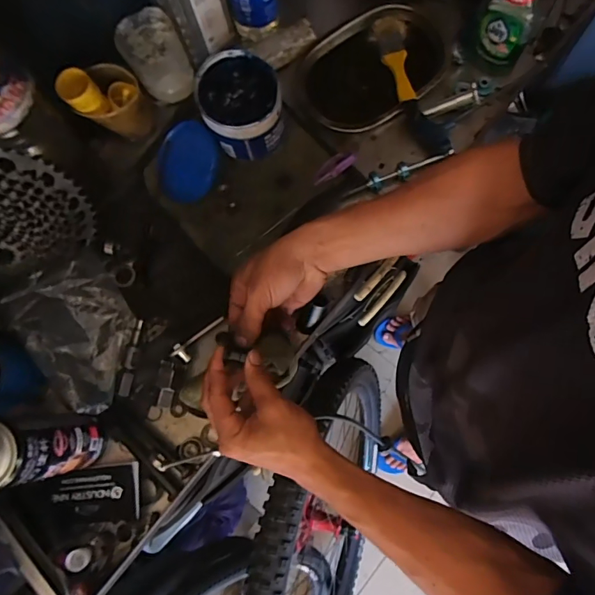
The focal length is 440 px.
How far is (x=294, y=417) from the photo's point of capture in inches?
16.02

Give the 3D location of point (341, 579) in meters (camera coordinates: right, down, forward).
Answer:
(0.124, 0.747, 1.131)

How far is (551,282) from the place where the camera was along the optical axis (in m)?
0.259

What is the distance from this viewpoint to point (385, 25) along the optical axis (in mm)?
630

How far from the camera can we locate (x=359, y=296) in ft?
2.225

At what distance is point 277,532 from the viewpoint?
25.61 inches

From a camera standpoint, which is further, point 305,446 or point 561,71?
point 561,71

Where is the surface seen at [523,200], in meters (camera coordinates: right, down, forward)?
(0.213, -0.089, 0.393)

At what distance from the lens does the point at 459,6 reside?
63.6 cm

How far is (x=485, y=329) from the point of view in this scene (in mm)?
345

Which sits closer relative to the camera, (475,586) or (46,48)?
(475,586)

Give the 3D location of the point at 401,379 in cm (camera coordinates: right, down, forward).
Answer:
(14.3, 11.1, 57.9)

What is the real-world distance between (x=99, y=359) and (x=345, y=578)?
3.091 ft

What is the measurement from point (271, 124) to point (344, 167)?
107mm

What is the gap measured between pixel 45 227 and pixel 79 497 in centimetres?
31.9

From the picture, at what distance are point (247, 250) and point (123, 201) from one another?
0.640 feet

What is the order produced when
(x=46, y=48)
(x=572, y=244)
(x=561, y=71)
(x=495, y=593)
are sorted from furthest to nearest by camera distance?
(x=561, y=71), (x=46, y=48), (x=495, y=593), (x=572, y=244)

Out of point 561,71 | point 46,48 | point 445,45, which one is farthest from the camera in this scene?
point 561,71

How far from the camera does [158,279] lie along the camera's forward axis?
2.013 ft

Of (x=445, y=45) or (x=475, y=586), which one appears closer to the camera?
(x=475, y=586)

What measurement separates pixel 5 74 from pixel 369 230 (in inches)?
14.05

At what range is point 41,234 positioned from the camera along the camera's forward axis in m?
0.552

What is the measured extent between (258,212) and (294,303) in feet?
0.512
